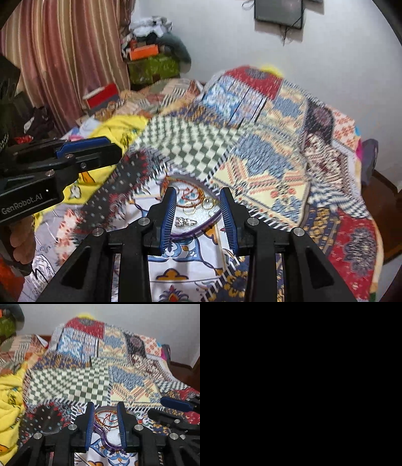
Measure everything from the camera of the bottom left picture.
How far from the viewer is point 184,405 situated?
0.142m

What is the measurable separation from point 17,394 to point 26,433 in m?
0.166

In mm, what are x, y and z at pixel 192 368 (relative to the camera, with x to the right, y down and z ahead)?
(1817, -294, 1721)

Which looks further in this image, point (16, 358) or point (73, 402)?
point (16, 358)

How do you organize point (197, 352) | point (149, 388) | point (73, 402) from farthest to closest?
point (197, 352) → point (149, 388) → point (73, 402)

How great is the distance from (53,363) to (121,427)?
17.60 inches

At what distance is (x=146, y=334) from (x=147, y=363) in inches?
41.19

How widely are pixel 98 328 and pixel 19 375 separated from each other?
0.543 metres

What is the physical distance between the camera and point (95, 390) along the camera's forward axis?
309 millimetres

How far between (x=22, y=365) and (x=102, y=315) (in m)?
1.144

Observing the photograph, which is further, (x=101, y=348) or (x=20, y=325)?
(x=20, y=325)

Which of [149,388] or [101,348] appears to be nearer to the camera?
[149,388]

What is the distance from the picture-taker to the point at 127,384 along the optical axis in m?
0.336

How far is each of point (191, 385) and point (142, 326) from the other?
4.298 ft

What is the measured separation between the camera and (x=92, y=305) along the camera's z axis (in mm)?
1144

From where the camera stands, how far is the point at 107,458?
197 millimetres

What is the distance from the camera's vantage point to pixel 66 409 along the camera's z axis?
0.265 metres

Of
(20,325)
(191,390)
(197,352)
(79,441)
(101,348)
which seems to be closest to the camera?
(79,441)

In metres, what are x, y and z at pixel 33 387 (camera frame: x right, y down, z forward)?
(-0.200, 0.009, 0.309)

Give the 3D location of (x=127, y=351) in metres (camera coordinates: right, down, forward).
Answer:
(0.161, -0.199, 0.650)

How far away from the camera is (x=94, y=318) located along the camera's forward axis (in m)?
1.275

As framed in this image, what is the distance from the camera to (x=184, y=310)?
1.086 meters

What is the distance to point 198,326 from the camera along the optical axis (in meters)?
1.222
